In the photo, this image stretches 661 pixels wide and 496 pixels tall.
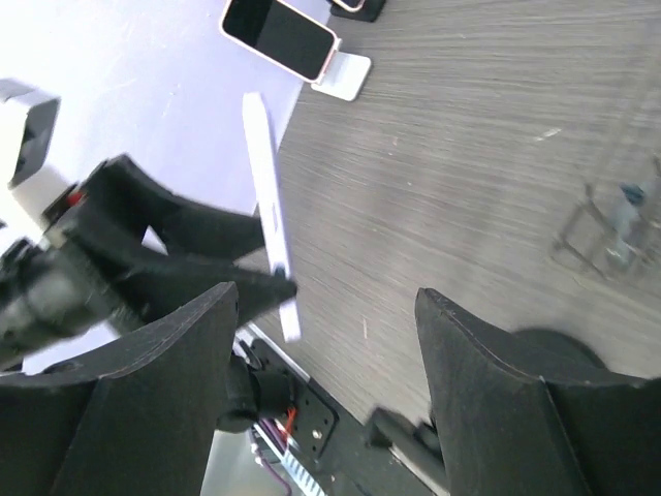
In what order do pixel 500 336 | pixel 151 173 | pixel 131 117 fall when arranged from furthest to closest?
1. pixel 151 173
2. pixel 131 117
3. pixel 500 336

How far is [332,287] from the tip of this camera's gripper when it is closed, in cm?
40.5

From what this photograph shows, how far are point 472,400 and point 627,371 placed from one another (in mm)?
313

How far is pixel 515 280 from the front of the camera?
38.9cm

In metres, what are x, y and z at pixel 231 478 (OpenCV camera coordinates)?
(-0.154, 0.355, 0.616)

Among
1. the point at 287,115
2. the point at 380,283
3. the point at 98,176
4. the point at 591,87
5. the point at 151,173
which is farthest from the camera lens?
the point at 287,115

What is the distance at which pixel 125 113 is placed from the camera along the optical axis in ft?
1.945

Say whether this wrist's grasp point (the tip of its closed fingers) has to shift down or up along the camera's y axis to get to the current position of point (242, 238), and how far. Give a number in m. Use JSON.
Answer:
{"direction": "up", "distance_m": 0.025}

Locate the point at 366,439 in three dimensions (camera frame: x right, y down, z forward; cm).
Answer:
(2.1, 11.6, 24.3)

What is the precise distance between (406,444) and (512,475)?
0.165 meters

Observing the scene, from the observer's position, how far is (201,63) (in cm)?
63.8

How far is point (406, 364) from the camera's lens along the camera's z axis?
0.452 m

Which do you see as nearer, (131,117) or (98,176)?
(98,176)

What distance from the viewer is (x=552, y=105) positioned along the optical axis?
39.7cm

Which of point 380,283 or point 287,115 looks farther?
point 287,115

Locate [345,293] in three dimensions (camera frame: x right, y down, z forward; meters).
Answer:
(0.018, 0.061, 0.533)

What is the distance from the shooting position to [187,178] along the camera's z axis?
2.252 ft

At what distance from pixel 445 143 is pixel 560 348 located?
254 millimetres

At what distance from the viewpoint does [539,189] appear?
390mm

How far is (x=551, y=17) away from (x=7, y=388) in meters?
0.522

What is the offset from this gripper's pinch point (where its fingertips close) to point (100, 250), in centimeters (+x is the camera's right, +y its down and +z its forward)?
(-10.6, -1.7, 3.9)

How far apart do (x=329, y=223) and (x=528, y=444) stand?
0.518m

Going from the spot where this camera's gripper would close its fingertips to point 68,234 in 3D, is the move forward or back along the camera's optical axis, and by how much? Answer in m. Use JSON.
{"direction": "forward", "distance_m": 0.035}

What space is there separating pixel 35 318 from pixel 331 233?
39.1 centimetres

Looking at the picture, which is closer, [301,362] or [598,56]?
[598,56]

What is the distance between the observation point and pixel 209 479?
0.653 meters

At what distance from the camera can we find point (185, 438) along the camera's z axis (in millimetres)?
98
